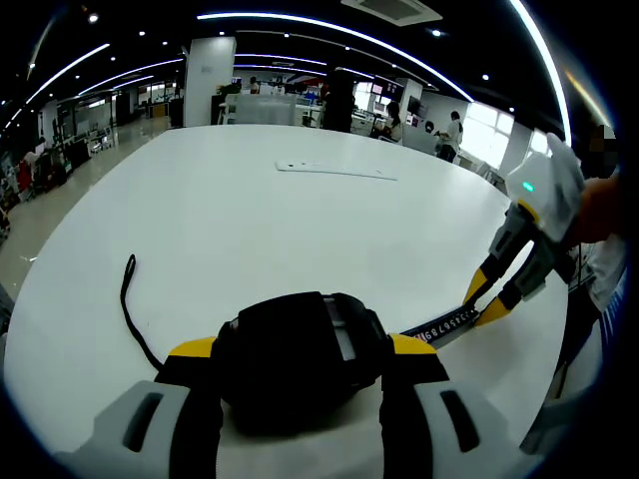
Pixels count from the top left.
how far apart the case located at x=300, y=355 and the surface at x=225, y=80
[1] 861.9 inches [2] 225.0 inches [3] 440.4 inches
2
Tell me the distance from the viewpoint to the surface at x=189, y=279.
[1] 35.5 inches [2] 20.3 inches [3] 11.7 inches [4] 6.7 inches
4
What's the straight distance from the surface at x=152, y=263 over to the surface at x=365, y=153?
[1] 6.8 inches [2] 13.6 inches [3] 26.9 inches
3
Can you tell if the surface at x=196, y=284 is more than 15 inches away from the camera?
[1] No [2] Yes
1
distance from camera to the case located at x=300, y=355?
[1] 4.9 inches [2] 18.0 inches [3] 9.4 inches [4] 2.6 inches
4
depth of the surface at x=365, y=153
[1] 25.8 inches [2] 54.9 inches
1
Tell me the distance between the surface at x=189, y=279 and the surface at x=196, y=284. (in inches)
0.4 inches
I'm trying to tell which is farther from the camera, the surface at x=250, y=78 or the surface at x=152, y=263.
[1] the surface at x=250, y=78 [2] the surface at x=152, y=263
1
